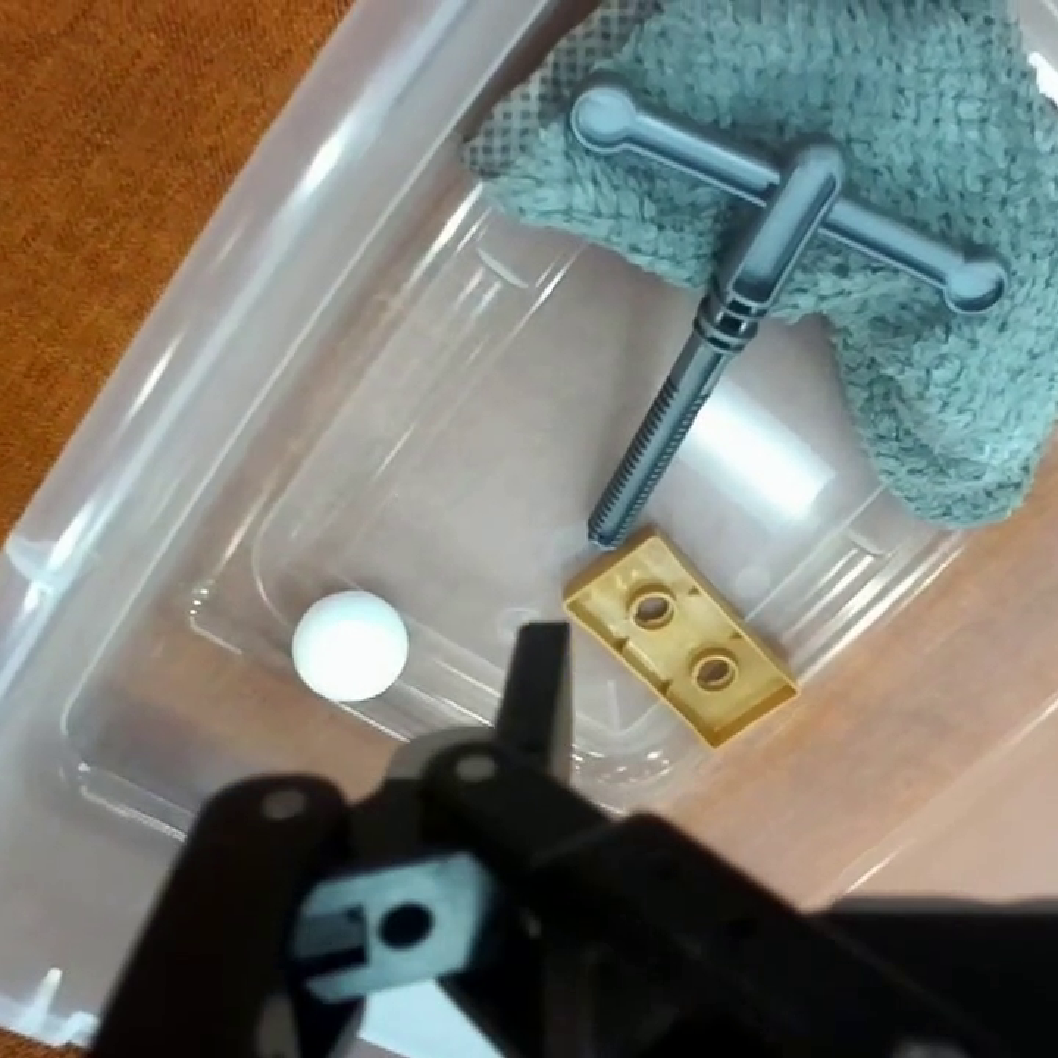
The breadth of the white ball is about 3.7 centimeters.
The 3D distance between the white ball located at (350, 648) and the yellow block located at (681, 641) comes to 11.1 centimeters.
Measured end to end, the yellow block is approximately 7.9 centimeters.
